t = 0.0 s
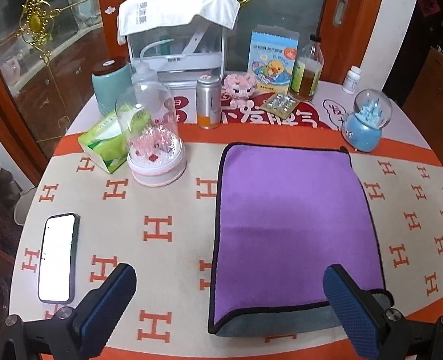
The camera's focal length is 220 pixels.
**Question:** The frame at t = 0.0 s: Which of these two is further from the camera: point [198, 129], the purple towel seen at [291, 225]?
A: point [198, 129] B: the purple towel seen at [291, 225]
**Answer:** A

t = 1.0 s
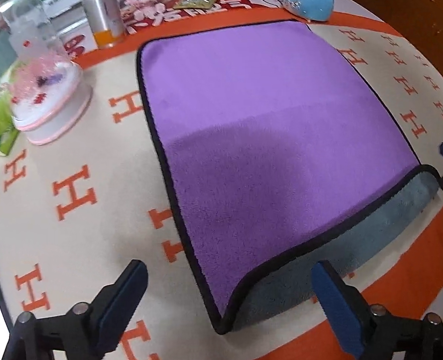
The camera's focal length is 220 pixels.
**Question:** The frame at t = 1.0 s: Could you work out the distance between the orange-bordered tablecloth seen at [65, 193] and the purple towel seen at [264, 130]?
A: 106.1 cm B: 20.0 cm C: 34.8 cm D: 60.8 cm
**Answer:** B

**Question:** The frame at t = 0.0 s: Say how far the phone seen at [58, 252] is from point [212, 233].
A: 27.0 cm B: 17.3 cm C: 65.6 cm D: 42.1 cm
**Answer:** A

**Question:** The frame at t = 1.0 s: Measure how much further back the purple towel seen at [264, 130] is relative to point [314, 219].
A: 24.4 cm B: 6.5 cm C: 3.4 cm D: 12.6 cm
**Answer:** C

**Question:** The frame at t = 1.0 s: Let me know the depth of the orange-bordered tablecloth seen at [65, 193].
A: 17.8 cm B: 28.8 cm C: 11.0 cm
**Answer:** A

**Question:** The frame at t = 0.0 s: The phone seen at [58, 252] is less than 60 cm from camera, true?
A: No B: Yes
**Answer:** B

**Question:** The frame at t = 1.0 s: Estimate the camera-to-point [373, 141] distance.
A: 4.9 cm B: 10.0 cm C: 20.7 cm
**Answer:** C

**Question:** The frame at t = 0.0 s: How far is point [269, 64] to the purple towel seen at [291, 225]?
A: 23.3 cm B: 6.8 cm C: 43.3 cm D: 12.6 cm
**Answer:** C

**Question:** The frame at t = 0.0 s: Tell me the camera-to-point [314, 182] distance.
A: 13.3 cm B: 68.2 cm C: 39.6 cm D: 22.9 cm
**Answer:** C

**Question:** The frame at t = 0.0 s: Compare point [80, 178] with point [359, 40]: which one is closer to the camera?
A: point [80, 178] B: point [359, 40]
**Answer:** A

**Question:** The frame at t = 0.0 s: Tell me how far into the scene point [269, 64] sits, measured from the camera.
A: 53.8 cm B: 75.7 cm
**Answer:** A

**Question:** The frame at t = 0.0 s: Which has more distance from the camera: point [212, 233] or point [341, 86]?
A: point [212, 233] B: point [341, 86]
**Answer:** B

